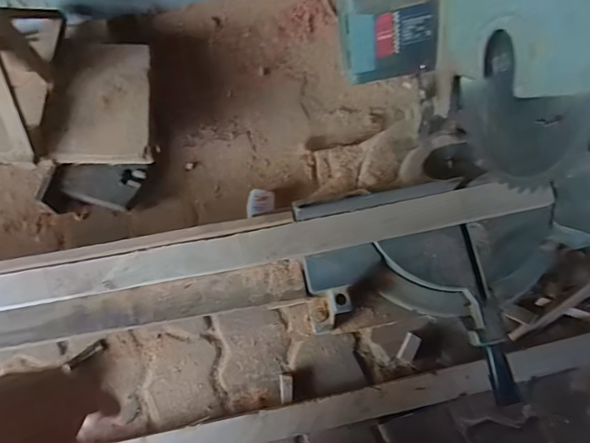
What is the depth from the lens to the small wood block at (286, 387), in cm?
64.7
